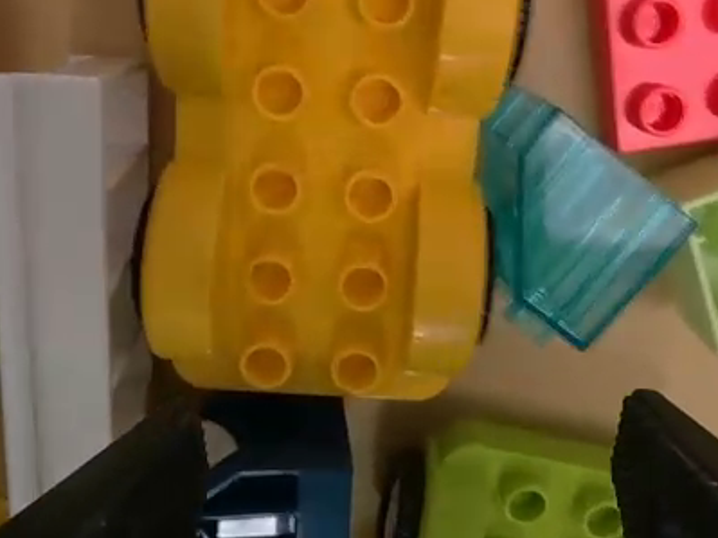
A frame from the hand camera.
Q1. distance left right from fingers to the green wheeled block at [529, 517]? Measure in m.
A1. 0.023 meters right

Q2. distance left right from fingers to the dark blue block at [272, 499]? Measure in m.
A2. 0.025 meters left

Q3. distance left right from fingers to the white block at [72, 263]? Measure in m.
A3. 0.051 meters left

